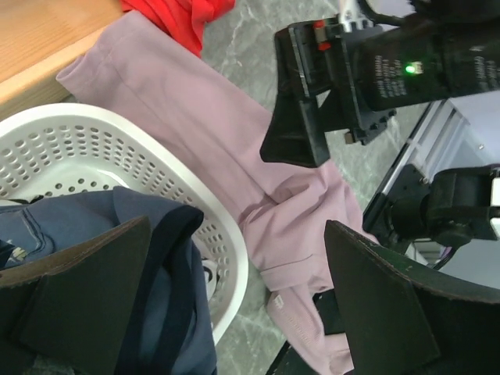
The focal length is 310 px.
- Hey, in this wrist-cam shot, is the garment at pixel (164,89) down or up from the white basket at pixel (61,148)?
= up
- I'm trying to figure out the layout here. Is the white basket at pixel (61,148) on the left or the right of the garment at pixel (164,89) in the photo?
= left
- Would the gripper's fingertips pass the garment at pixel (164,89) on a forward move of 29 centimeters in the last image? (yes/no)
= Yes
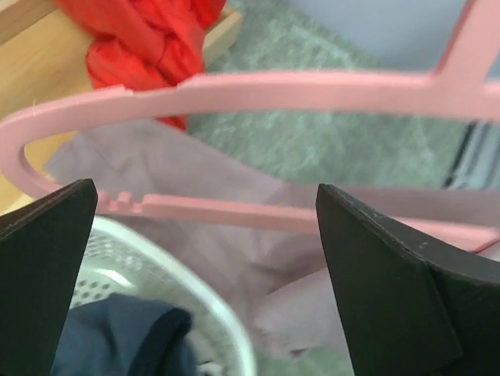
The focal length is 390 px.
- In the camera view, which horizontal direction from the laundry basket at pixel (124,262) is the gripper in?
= right
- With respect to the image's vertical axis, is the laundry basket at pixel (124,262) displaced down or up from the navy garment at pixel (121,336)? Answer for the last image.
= up
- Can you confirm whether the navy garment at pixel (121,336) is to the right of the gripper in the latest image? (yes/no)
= No
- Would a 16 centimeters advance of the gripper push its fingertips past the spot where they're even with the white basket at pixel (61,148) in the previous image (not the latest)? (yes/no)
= Yes
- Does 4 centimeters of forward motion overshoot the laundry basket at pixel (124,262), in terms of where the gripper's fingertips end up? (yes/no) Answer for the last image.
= No
